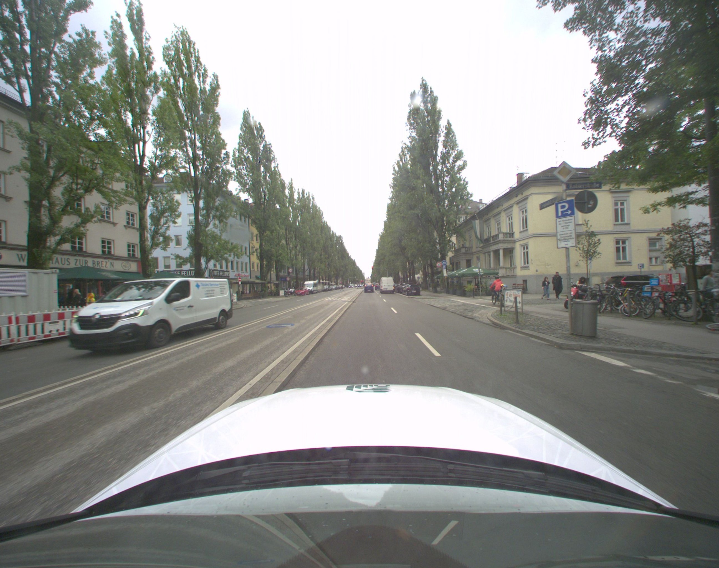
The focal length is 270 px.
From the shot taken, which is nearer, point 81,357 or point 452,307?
point 81,357

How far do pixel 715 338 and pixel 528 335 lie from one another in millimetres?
3789

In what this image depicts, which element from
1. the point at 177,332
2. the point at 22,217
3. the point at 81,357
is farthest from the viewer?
the point at 22,217

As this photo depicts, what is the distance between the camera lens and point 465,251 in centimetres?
4139

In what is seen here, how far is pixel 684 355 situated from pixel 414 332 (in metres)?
5.51

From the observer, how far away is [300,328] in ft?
29.3

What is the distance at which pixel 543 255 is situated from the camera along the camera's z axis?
25785 mm

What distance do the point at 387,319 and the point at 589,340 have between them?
669 cm

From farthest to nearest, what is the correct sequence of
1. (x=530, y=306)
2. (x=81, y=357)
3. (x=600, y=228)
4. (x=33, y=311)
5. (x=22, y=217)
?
1. (x=600, y=228)
2. (x=22, y=217)
3. (x=530, y=306)
4. (x=33, y=311)
5. (x=81, y=357)

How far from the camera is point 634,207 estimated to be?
25.7 metres

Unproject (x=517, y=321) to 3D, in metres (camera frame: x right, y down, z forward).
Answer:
(5.07, 1.29, 8.93)

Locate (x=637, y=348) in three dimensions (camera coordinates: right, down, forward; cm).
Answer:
(562, 133, 553)

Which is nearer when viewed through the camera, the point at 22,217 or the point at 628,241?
the point at 22,217

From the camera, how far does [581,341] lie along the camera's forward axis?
619 centimetres

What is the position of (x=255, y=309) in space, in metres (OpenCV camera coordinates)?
(-7.97, 1.98, 19.61)

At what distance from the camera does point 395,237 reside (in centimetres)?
5744

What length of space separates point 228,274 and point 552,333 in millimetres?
44444

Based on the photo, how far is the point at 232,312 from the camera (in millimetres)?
11255

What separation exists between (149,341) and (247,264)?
45771 millimetres

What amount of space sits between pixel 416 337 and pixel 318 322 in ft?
13.8

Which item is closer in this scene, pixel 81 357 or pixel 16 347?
pixel 81 357

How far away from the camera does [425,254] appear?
122 feet

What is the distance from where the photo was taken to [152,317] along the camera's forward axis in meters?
7.20
